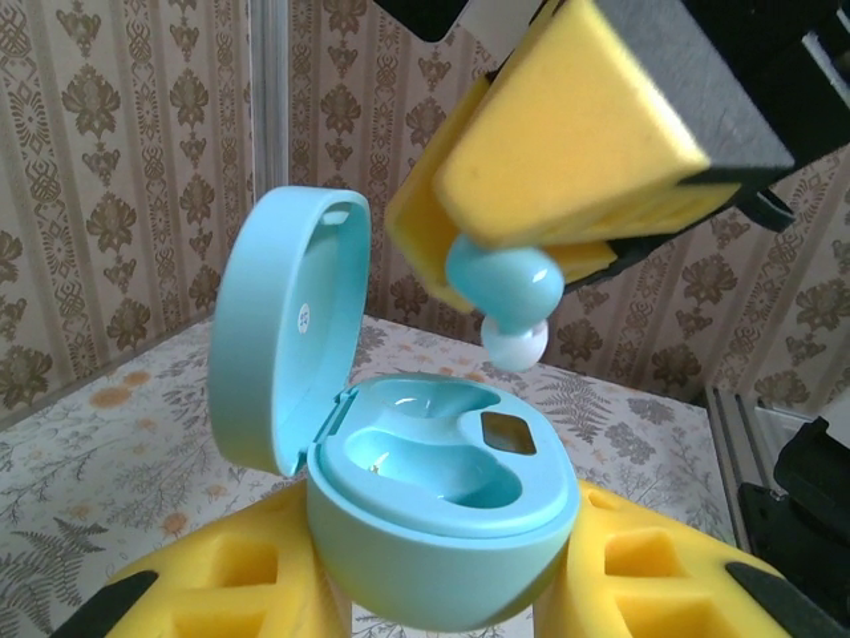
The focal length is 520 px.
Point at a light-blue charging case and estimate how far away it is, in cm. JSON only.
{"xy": [473, 515], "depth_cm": 5.9}
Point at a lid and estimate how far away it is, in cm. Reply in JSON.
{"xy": [267, 359], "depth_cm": 6.0}
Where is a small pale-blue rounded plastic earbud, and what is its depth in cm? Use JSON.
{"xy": [514, 285], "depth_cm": 8.4}
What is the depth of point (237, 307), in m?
0.060
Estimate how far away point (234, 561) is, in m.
0.067
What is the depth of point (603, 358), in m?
0.782
